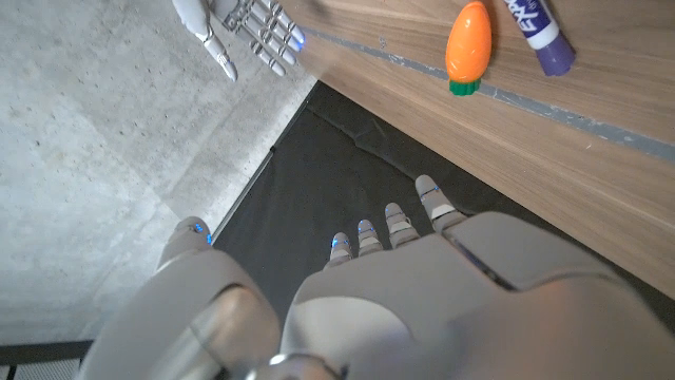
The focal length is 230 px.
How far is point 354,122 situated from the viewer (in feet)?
2.52

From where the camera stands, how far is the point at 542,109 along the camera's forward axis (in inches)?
9.46

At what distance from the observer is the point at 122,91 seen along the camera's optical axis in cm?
73.5

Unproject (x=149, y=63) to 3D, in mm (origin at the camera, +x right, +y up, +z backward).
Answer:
(-573, 381, -734)

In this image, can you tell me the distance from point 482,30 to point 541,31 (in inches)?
1.71

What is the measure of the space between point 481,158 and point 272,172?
2.429 ft

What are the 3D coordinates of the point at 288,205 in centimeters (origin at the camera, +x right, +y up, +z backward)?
(-15.3, -2.9, -81.8)

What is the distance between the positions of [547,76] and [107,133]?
108.1cm

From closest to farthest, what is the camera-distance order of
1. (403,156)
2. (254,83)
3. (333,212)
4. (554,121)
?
(554,121), (403,156), (333,212), (254,83)

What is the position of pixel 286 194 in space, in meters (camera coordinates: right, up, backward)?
(-0.167, 0.005, -0.848)

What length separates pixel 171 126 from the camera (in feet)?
2.76

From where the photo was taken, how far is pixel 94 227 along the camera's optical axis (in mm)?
876

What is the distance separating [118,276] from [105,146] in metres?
0.55

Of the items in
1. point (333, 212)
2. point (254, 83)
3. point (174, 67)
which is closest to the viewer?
point (333, 212)

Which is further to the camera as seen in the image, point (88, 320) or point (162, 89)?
point (88, 320)

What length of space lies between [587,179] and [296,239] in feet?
2.06

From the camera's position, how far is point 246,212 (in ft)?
3.15

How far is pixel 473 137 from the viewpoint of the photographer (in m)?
0.39

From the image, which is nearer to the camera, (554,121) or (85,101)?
(554,121)

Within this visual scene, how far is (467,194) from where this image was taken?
19.23 inches

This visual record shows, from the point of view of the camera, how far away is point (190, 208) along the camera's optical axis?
3.345ft

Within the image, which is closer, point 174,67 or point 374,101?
point 374,101

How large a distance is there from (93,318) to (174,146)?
82.9 cm
